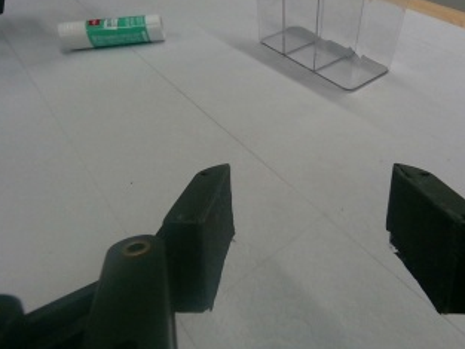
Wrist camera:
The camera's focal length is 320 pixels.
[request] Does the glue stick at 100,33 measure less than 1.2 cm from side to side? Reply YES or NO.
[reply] NO.
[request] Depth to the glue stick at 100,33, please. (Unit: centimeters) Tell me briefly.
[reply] 31 cm, roughly.
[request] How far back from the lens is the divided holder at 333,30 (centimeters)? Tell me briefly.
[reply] Somewhere near 25 cm.
